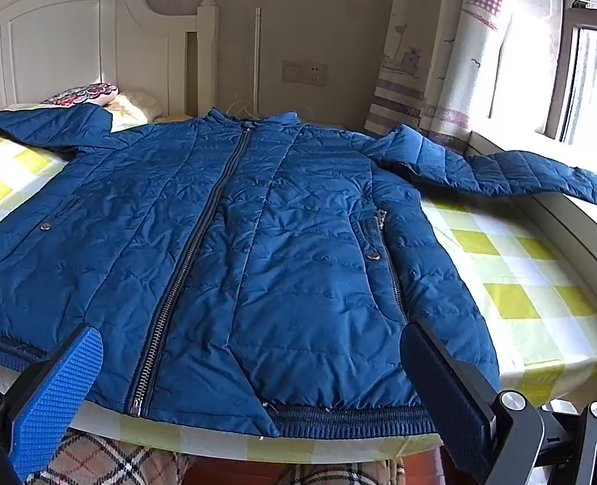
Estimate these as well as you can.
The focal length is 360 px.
Find the depth of the surface at [420, 24]. Give it in mm.
Answer: The depth is 922 mm.
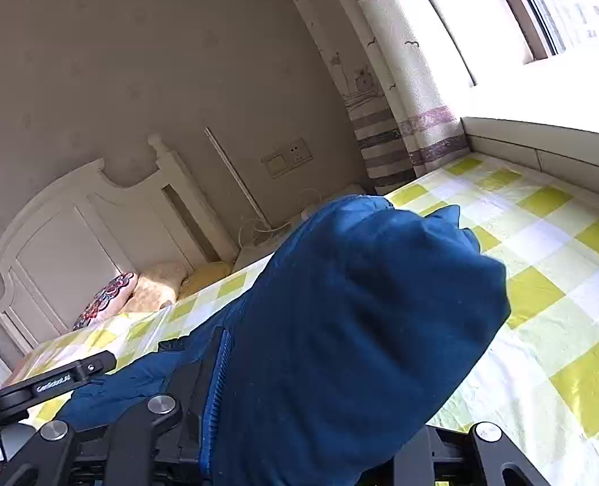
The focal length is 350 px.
Find the depth of the surface at [158, 94]. Give it in mm.
Answer: The depth is 1197 mm.
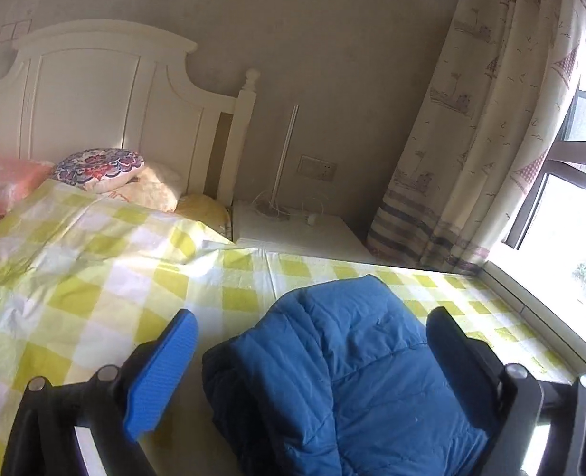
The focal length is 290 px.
Find the depth of the surface at [154, 135]. Give it in mm.
Answer: The depth is 1055 mm.
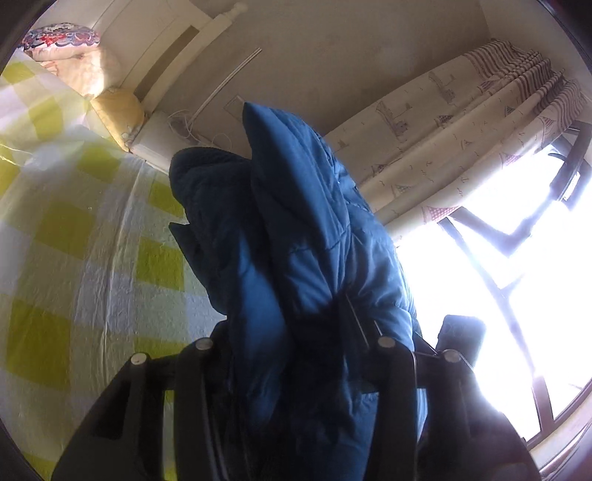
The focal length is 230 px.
Find the depth of the surface at [256, 406]. Give it in mm.
Answer: The depth is 71 mm.
